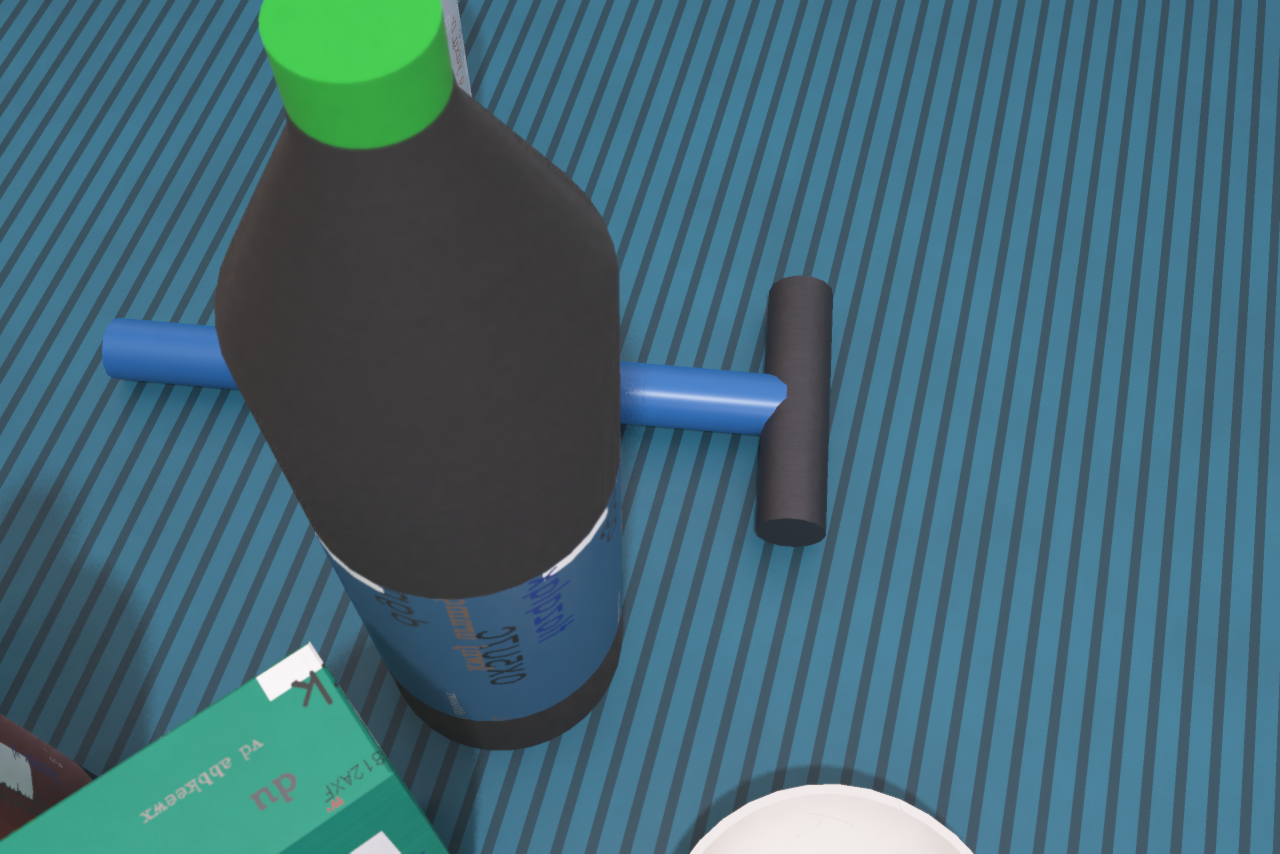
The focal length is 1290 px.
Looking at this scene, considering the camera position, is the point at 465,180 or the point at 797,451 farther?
the point at 797,451

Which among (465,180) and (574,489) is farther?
(574,489)

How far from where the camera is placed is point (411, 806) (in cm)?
32.0

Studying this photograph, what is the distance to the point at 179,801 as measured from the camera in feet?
0.945

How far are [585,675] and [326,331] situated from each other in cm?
21.6

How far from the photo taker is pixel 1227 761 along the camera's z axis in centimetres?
46.8

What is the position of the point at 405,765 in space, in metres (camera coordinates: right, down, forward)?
(-0.084, 0.122, 0.464)

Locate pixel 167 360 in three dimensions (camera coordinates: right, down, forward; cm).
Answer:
(-18.9, -2.7, 51.7)

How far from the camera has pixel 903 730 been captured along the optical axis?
1.548ft

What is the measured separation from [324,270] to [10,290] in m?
0.385

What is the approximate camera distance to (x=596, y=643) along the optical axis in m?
0.418

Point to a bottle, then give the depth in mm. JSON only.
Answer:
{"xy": [435, 371], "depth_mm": 251}

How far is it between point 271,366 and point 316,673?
3.23 inches

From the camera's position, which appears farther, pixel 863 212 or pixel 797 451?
pixel 863 212

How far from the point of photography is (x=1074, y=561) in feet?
1.652

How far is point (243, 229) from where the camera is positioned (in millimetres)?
261

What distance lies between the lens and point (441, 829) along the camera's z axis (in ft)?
1.489

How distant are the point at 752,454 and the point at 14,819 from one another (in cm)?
29.3
